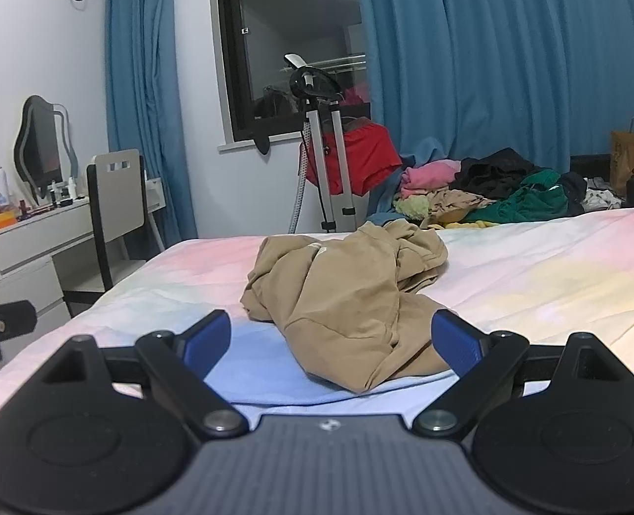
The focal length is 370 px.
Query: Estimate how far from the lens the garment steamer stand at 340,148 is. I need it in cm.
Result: 134.1 centimetres or so.
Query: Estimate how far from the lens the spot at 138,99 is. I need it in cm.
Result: 177.2 centimetres or so.
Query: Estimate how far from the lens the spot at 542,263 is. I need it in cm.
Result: 47.2 centimetres or so.
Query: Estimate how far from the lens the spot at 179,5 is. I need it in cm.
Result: 166.6 centimetres or so.
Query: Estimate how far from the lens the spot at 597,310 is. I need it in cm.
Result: 34.1 centimetres or so.
